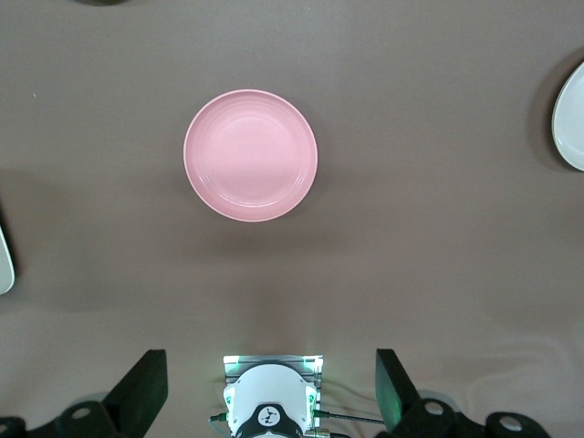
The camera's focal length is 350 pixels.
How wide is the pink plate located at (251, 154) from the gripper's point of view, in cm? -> The pink plate located at (251, 154) is approximately 20.0 cm in width.
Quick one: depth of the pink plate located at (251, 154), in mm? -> The range from the camera to the pink plate located at (251, 154) is 546 mm.
